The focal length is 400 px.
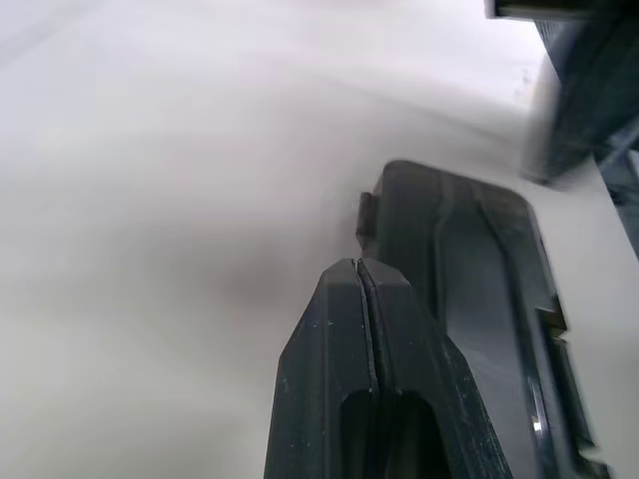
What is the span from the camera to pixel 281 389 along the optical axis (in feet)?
0.197

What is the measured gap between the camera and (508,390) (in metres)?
0.116

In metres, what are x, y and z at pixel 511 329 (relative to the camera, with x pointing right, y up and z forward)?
(0.063, -0.029, 0.129)

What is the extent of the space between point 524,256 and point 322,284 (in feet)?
0.358

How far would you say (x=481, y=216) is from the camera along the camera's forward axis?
0.165 meters

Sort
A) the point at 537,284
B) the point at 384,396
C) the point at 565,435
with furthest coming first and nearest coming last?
the point at 537,284 → the point at 565,435 → the point at 384,396

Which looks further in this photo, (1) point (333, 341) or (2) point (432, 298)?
(2) point (432, 298)

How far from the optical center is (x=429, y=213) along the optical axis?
0.534ft

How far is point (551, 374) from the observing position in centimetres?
12.2

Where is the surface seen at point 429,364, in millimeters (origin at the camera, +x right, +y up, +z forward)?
(17, -19, 59)

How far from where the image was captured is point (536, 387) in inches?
4.66

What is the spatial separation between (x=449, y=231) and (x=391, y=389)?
0.359 ft

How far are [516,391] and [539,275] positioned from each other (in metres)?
0.049

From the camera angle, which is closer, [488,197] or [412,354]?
[412,354]

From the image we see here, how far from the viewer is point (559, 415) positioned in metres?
0.114

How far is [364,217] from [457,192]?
43 millimetres

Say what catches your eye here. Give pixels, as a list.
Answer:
- case (470, 269)

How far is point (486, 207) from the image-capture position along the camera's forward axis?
16.9 cm
